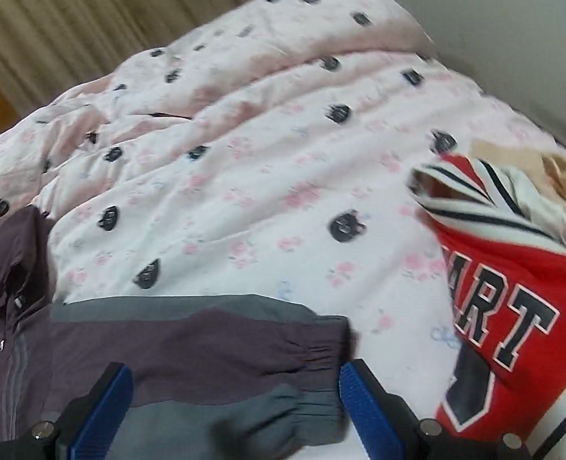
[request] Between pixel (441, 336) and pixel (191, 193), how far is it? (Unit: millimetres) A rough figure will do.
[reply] 275 millimeters
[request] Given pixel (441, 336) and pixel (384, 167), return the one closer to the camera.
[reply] pixel (441, 336)
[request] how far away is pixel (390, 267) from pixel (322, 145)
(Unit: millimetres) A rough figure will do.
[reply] 176 millimeters
